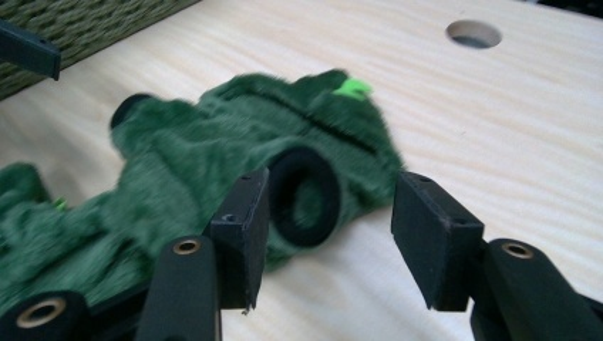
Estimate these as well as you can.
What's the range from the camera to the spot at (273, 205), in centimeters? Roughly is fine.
Looks like 15cm.
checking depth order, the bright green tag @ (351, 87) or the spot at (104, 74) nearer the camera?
The bright green tag @ (351, 87) sits closer.
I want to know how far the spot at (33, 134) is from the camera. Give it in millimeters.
251mm, roughly.
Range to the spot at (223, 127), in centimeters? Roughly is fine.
It's roughly 20cm from the lens.
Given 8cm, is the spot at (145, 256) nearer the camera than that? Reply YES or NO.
NO
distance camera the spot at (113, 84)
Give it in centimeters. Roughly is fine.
28cm or so.
